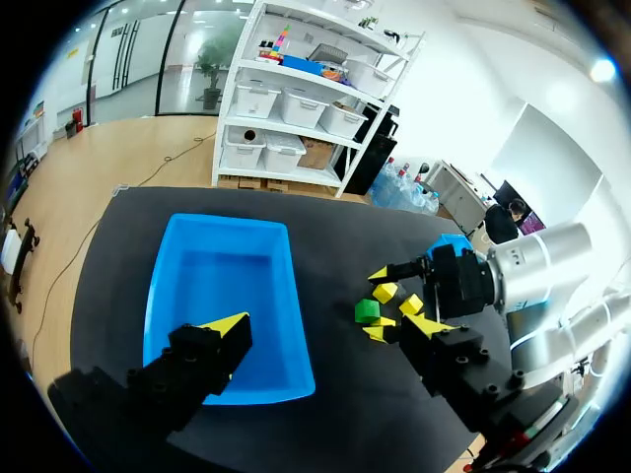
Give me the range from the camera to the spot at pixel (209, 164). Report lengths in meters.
~1.5 m
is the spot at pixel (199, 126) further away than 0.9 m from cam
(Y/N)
Y
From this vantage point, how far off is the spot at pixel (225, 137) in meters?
~1.2 m
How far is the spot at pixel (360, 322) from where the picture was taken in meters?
~0.3 m
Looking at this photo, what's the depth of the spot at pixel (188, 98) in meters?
~1.9 m
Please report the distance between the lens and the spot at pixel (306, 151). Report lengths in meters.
~1.6 m
